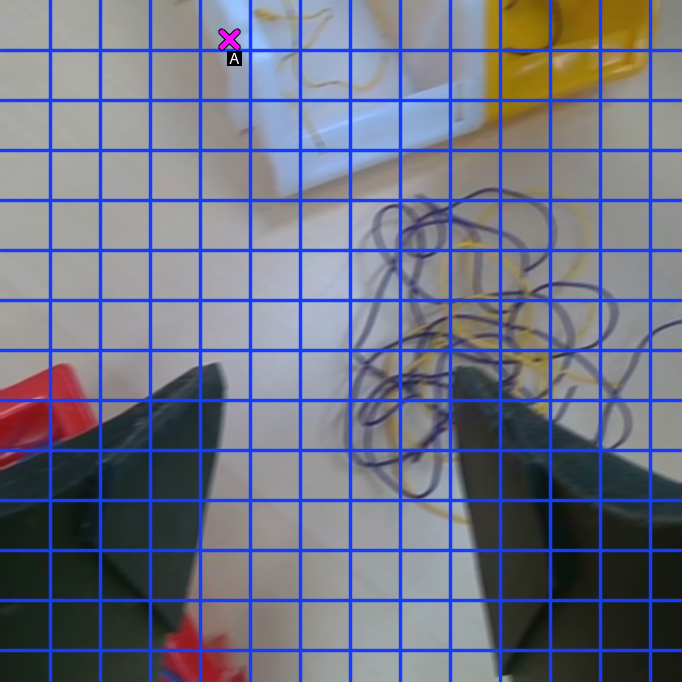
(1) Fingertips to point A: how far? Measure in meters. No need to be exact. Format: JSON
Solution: {"estimate_m": 0.20}
